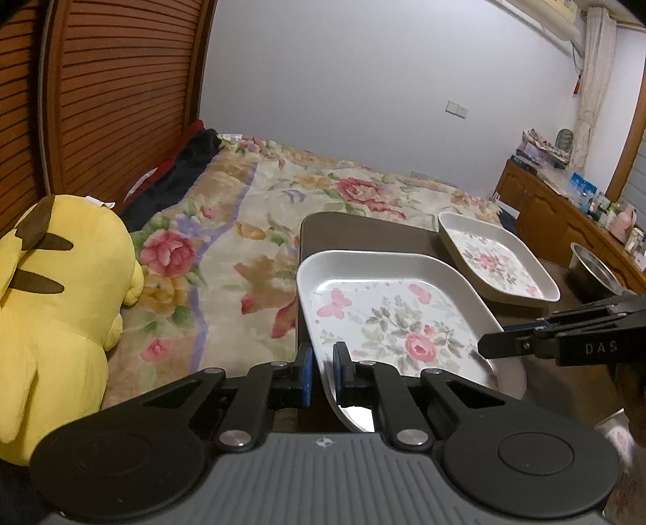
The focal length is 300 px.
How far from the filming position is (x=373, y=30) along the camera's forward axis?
4.608 feet

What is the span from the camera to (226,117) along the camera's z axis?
69.30 inches

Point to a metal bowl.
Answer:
[594,271]

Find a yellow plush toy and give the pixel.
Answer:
[61,303]

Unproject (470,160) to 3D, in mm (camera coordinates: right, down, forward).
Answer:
(1117, -922, 2000)

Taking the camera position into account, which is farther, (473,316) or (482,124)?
(482,124)

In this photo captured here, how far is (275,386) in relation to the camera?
0.094m

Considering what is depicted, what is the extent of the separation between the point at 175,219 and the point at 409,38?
1887 millimetres

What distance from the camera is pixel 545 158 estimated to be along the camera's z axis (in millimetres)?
1651

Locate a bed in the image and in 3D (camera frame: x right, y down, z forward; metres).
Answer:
(323, 194), at (-0.009, -0.290, 0.996)

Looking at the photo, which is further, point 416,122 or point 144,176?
point 416,122

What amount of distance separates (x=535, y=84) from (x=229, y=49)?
2.254 metres

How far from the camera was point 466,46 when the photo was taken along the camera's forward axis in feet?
4.679

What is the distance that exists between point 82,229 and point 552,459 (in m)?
0.471

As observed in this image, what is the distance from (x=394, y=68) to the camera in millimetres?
1583

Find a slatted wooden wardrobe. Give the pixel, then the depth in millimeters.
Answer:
(101, 93), 389 millimeters

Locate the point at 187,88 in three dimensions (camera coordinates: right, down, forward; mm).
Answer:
(-488, -676, 817)

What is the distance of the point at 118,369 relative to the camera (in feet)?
1.193

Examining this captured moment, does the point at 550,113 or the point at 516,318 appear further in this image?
the point at 550,113

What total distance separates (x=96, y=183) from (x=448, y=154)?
2.188 meters

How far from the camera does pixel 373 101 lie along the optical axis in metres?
1.739
